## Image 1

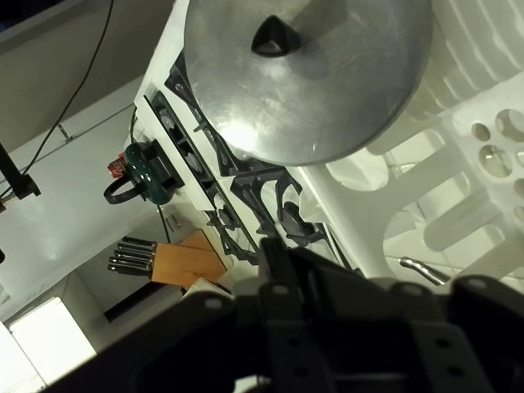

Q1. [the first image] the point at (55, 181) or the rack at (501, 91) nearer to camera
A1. rack at (501, 91)

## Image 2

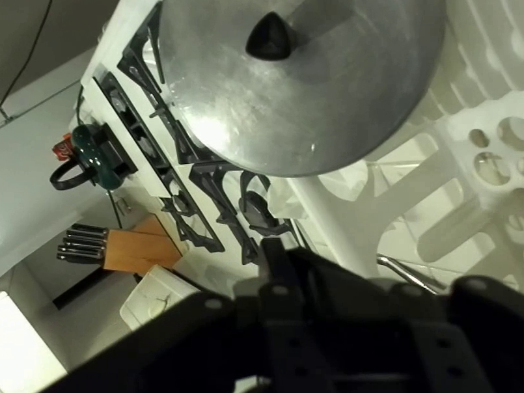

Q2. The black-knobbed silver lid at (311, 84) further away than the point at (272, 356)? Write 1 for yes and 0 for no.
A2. 1

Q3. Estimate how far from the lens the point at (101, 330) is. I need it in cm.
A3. 136.2

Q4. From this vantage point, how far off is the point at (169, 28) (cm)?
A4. 27.9

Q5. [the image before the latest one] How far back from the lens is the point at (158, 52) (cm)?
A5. 86.3

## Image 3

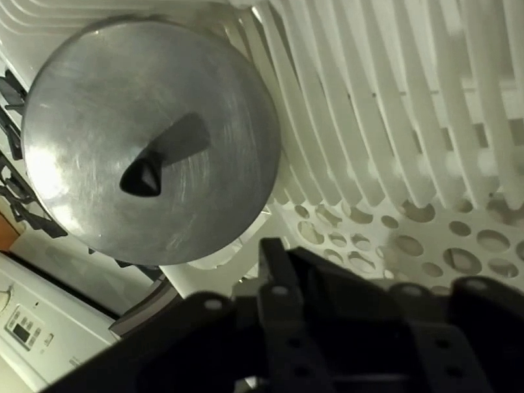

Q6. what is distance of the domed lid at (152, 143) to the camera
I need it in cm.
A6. 27.3

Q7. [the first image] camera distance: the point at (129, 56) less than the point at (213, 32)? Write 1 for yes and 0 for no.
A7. 0

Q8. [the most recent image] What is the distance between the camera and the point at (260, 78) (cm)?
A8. 27.7

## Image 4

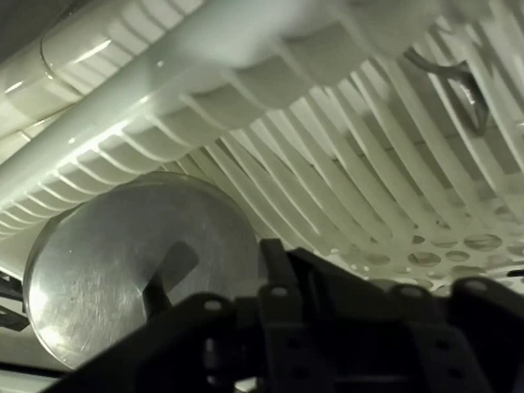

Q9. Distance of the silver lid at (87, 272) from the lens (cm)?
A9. 28.3

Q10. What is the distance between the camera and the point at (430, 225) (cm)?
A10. 32.5

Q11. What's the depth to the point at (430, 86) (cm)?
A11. 24.6

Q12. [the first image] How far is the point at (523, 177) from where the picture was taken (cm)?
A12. 32.8

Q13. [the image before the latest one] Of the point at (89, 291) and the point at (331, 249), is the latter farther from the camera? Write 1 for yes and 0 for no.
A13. 0

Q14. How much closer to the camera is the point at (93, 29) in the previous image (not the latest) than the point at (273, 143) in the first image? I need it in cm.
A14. 6.9

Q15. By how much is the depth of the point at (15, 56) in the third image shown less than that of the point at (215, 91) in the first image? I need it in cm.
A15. 5.9

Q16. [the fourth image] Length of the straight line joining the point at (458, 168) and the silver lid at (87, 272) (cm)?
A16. 22.4

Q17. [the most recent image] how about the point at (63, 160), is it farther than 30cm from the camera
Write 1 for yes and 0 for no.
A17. 0

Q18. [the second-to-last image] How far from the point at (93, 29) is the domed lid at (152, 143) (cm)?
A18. 6.9

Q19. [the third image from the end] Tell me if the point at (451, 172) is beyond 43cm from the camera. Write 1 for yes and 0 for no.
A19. 0

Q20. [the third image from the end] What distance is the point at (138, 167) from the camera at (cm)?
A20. 109.5

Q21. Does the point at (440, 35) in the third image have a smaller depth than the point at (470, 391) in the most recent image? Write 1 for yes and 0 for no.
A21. 0

